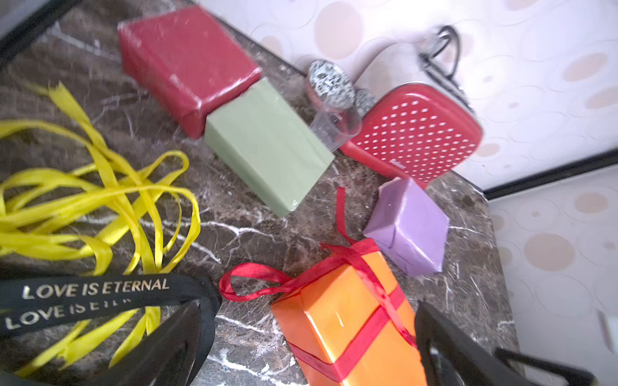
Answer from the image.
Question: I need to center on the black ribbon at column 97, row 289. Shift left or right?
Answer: Left, as far as I can tell.

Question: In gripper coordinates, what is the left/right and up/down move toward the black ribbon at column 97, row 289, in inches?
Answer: To line the gripper up with the black ribbon at column 97, row 289 in its own frame, it should move 8.7 in to the left and 3.9 in down.

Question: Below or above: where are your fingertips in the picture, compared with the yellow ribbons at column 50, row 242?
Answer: The fingertips appear below the yellow ribbons at column 50, row 242 in the picture.

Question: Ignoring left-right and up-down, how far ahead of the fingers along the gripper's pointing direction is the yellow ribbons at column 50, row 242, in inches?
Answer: About 4.4 in, forward only.

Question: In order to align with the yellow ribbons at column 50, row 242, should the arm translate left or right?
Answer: The answer is left.

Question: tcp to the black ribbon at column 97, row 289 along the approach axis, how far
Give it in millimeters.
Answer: Something like 97 mm.

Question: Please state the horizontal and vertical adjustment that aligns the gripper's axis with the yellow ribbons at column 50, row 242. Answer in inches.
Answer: Move 10.2 in to the left and 2.1 in down.

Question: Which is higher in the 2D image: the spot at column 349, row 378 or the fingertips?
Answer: The fingertips are higher in the 2D image.

